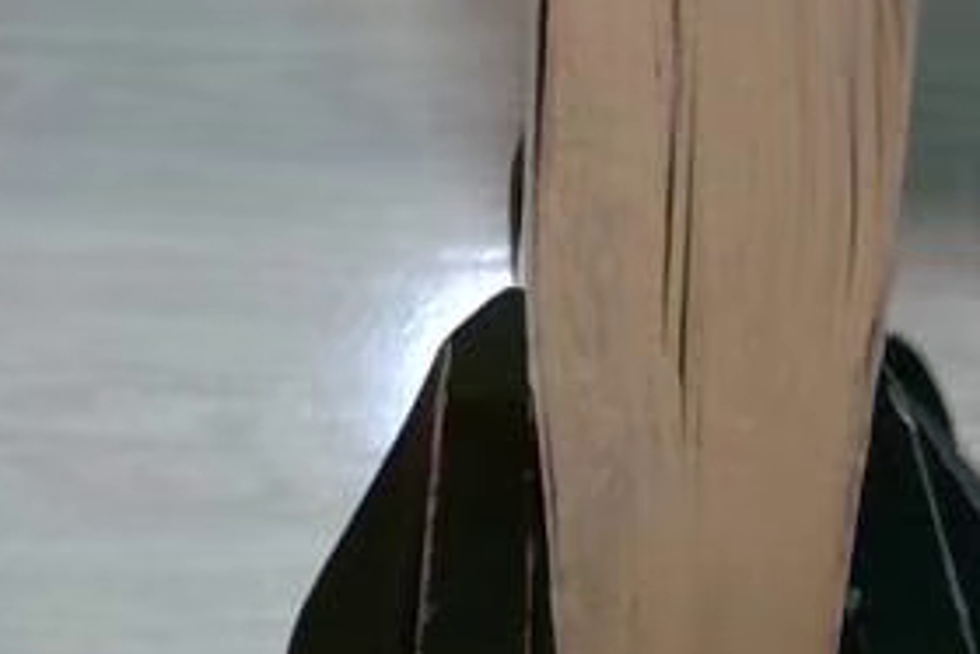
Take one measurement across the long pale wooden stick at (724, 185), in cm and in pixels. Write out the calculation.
Physical span: about 1.7 cm
Edge pixels: (534, 173), (893, 196)
Span in the image = sqrt((893 - 534)^2 + (196 - 173)^2) = 360 px
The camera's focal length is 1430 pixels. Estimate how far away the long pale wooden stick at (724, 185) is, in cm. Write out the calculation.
Depth = focal length * physical span / span in the image = 1430 * 1.7 / 360 = 6.8 cm
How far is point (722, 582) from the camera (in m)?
0.067
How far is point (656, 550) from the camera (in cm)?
6.7
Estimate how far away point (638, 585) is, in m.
0.067
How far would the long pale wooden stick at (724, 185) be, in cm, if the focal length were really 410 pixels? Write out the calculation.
Depth = focal length * physical span / span in the image = 410 * 1.7 / 360 = 1.9 cm
